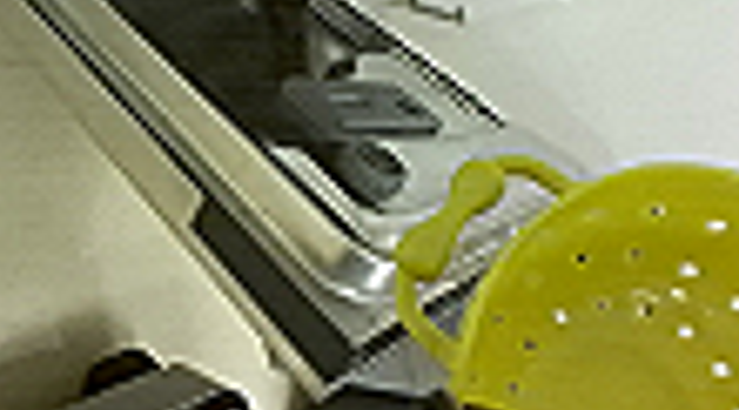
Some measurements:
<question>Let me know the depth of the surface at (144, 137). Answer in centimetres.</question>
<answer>44.3 cm</answer>
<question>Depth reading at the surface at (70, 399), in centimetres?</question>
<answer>91.4 cm</answer>
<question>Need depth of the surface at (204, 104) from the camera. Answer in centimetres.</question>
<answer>44.2 cm</answer>
